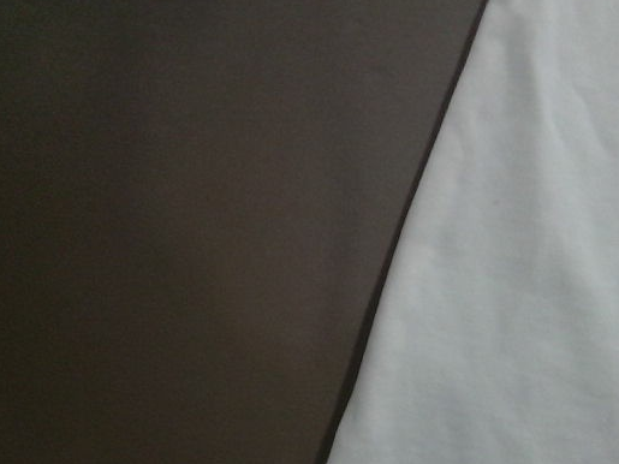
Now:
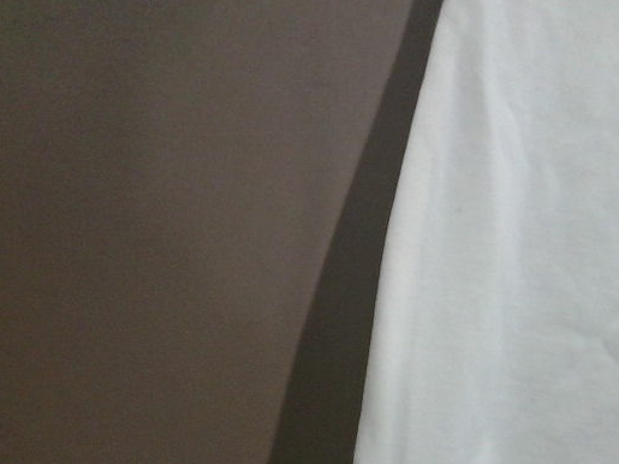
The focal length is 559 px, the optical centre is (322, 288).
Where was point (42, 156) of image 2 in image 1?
[44, 128]
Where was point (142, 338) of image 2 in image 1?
[161, 375]
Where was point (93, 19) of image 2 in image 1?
out of view
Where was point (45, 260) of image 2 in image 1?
[39, 264]
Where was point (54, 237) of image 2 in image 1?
[53, 235]
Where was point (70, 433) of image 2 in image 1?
out of view
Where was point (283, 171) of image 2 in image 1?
[356, 166]
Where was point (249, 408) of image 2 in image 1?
out of view
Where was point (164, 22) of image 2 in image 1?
out of view
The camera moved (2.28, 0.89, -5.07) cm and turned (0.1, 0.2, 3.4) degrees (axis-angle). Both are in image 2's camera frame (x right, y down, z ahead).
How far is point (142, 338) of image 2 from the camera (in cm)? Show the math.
Match in image 1: (161, 375)
Lens distortion: small
Without the rotation = (161, 375) rotated by (-0.1, -0.2, -3.4) degrees = (164, 386)
Parallax in y = 386 - 338 = 48 px
Pixels from centre = 386 - 288 = 98 px
Depth = (focal length * move down - pixels from centre * move ahead) / parallax = (559 * 0.89 - 98 * (-5.07)) / 48 = (497.51 - (-496.86)) / 48 = 994.37 / 48 = 20.7 cm
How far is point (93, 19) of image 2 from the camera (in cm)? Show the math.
Match in image 1: out of view, so can't triangulate
Depth ≈ 21.3 cm
